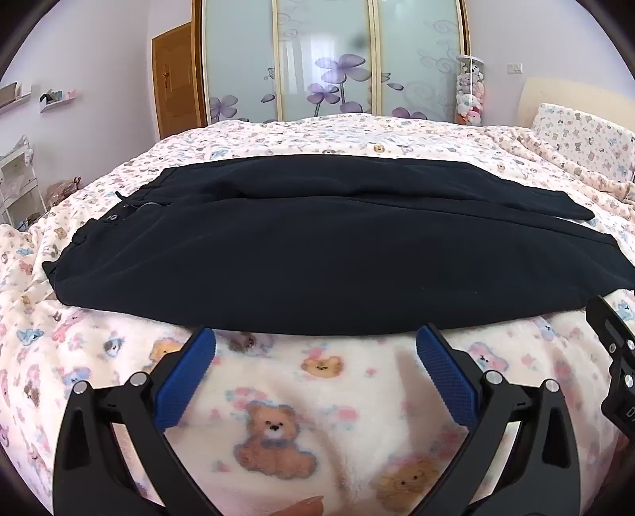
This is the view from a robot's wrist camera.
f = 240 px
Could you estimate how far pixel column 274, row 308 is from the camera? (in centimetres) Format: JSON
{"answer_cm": 13.4}
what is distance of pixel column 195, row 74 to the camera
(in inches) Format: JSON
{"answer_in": 62.3}
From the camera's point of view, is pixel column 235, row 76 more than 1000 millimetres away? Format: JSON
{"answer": true}
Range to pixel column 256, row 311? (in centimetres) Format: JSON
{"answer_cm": 13.2}
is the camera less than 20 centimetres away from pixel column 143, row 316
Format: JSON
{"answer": true}
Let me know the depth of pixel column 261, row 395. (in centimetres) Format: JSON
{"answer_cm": 9.8}
